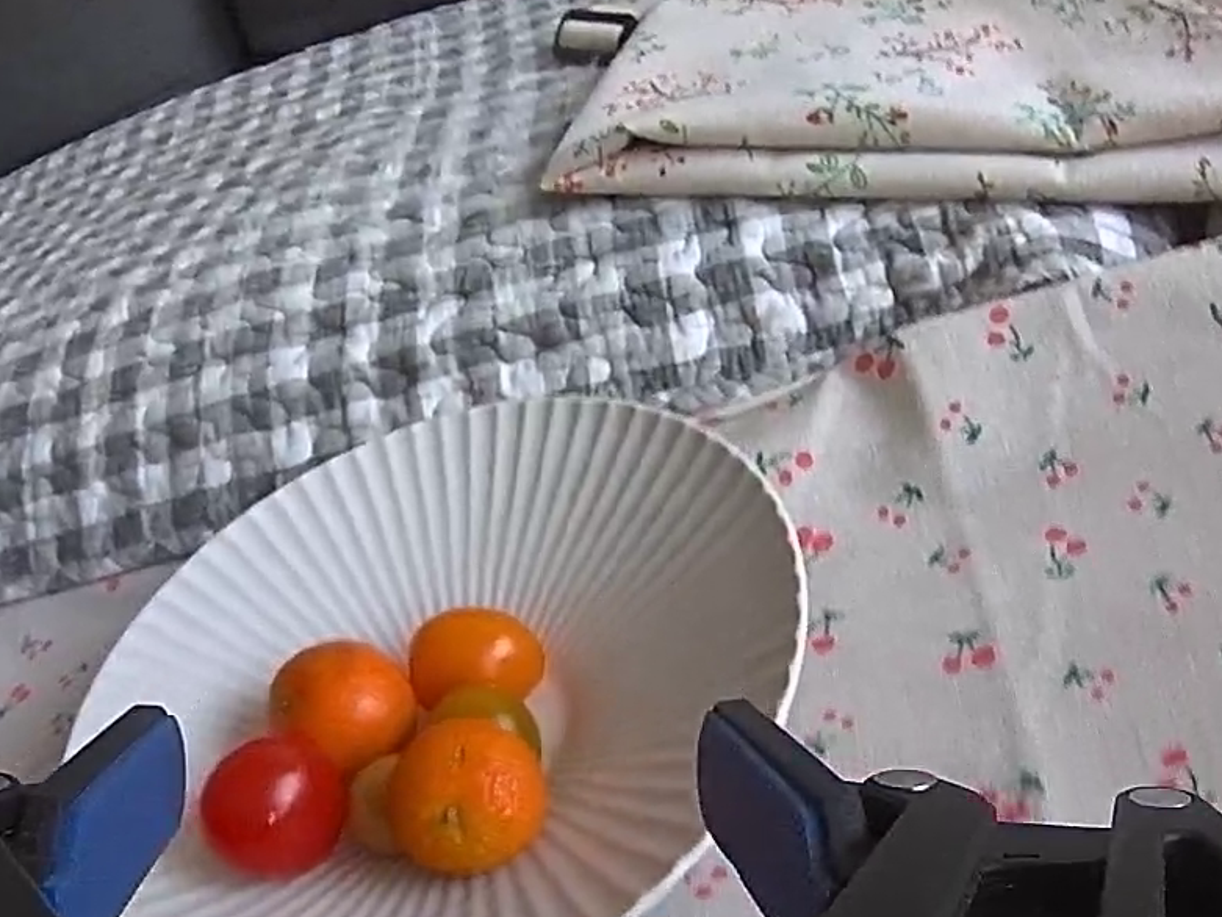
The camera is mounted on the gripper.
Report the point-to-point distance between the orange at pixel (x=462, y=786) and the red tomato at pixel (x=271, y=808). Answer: Approx. 0.052 metres.
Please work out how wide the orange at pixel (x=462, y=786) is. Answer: Approx. 0.037 metres.
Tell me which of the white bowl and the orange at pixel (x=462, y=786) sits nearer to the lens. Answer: The orange.
